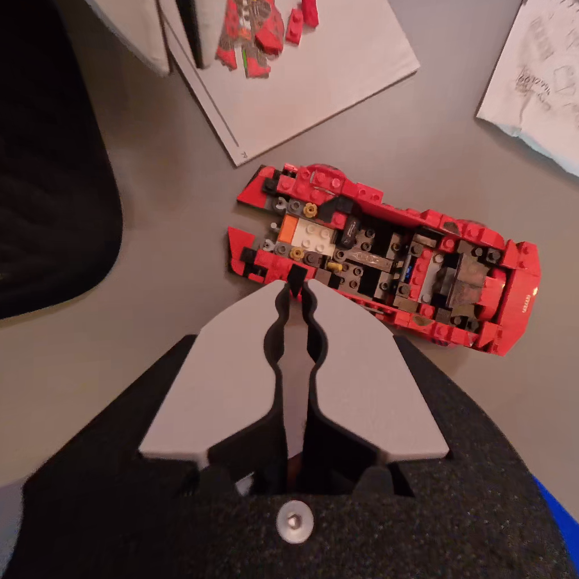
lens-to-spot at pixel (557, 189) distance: 20.4cm
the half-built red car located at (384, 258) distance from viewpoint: 18.5cm
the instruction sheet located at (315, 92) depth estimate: 18.8cm
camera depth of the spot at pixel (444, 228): 16.8cm
